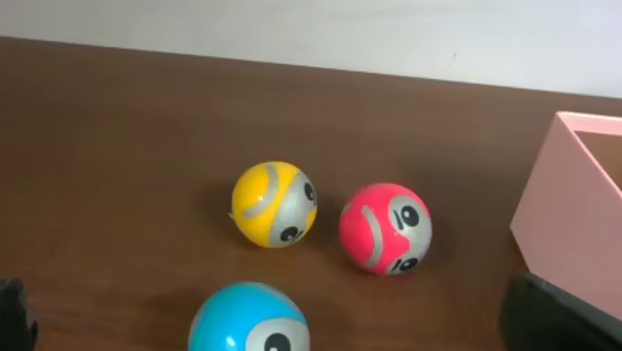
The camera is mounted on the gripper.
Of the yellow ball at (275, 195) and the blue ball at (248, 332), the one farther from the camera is the yellow ball.
